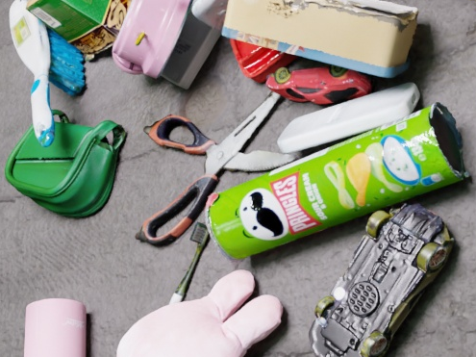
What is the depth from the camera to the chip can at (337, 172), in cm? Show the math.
Edge pixels: (209, 227), (461, 137)
Physical size across the line of sight ≈ 24.0 cm
Size in the image = √((461 − 209)² + (227 − 137)²) = 268 px
Focal length ≈ 880 px
Distance = focal length × physical size ÷ size in the image = 880 × 24.0 ÷ 268 = 78.8 cm
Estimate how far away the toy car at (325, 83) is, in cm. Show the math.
Edge pixels: (266, 85), (371, 81)
Physical size across the line of sight ≈ 10.2 cm
Size in the image = √((371 − 266)² + (85 − 81)²) = 105 px
Distance = focal length × physical size ÷ size in the image = 880 × 10.2 ÷ 105 = 85.5 cm
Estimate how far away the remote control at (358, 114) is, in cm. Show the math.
Edge pixels: (277, 141), (420, 96)
Physical size across the line of sight ≈ 14.0 cm
Size in the image = √((420 − 277)² + (141 − 96)²) = 150 px
Distance = focal length × physical size ÷ size in the image = 880 × 14.0 ÷ 150 = 82.1 cm
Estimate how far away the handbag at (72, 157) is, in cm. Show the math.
Edge pixels: (12, 150), (115, 178)
Physical size across the line of sight ≈ 12.7 cm
Size in the image = √((115 − 12)² + (178 − 150)²) = 107 px
Distance = focal length × physical size ÷ size in the image = 880 × 12.7 ÷ 107 = 104.4 cm
